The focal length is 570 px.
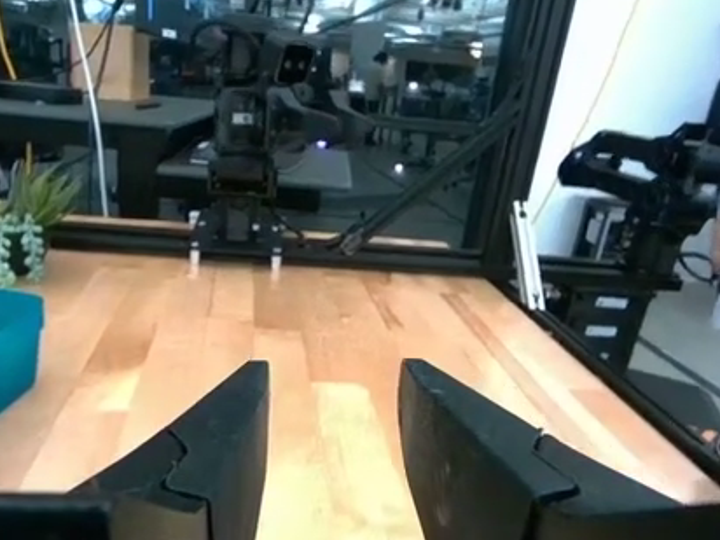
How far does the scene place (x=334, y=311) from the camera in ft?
2.06

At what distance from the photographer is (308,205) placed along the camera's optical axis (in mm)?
1047

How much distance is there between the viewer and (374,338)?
1.913 feet

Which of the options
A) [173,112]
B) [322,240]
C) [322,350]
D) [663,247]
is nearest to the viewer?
[322,350]

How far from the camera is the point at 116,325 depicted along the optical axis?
0.52m

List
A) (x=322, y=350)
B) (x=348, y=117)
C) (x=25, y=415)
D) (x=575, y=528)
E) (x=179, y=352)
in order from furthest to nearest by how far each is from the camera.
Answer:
(x=348, y=117) → (x=322, y=350) → (x=179, y=352) → (x=25, y=415) → (x=575, y=528)

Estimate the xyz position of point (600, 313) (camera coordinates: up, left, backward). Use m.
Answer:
(-0.064, -0.342, -0.866)

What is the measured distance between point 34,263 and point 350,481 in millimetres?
431

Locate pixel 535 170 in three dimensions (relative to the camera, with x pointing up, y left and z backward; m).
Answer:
(0.130, -0.225, -0.780)

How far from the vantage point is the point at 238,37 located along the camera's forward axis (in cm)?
60.4

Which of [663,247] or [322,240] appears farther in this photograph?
[663,247]

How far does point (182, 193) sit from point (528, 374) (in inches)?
28.37

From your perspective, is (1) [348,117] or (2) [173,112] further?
(2) [173,112]

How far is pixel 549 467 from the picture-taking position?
2.64 inches

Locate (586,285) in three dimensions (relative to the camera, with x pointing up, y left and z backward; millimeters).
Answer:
(-23, -319, -856)

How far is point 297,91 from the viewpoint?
0.61 metres

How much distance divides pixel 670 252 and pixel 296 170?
0.64 meters

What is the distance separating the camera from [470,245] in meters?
0.84

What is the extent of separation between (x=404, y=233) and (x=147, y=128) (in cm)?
51.3

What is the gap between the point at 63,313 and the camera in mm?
526

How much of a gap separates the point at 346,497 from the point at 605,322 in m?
0.64

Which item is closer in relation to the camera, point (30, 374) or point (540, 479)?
point (540, 479)

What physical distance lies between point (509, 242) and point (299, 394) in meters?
0.45
